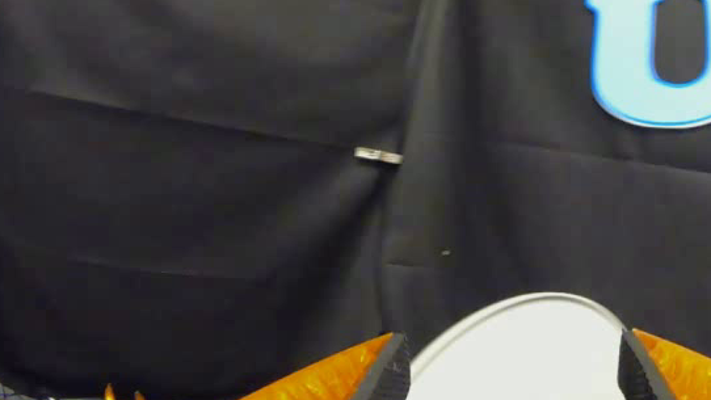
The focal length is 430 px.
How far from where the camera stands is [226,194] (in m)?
0.924

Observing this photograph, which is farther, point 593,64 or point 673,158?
point 593,64

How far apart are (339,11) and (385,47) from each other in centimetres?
15.9

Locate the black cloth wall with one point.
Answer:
[219,113]

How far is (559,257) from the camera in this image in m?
0.717

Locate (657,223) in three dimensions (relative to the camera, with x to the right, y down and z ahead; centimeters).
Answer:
(46.3, 5.1, 54.9)

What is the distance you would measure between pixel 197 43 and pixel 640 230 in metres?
0.936

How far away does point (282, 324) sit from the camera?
42.09 inches

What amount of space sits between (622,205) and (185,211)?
0.862 metres

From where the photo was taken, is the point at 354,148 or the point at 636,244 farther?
the point at 354,148

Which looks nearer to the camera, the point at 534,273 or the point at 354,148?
the point at 534,273

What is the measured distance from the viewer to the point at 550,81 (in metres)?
0.759

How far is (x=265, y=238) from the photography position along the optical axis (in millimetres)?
990

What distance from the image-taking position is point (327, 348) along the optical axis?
1127 millimetres

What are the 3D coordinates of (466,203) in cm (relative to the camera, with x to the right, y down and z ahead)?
(25.3, 1.1, 96.4)

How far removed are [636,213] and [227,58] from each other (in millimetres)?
861

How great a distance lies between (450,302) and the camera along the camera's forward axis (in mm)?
1019

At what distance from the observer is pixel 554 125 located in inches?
29.33
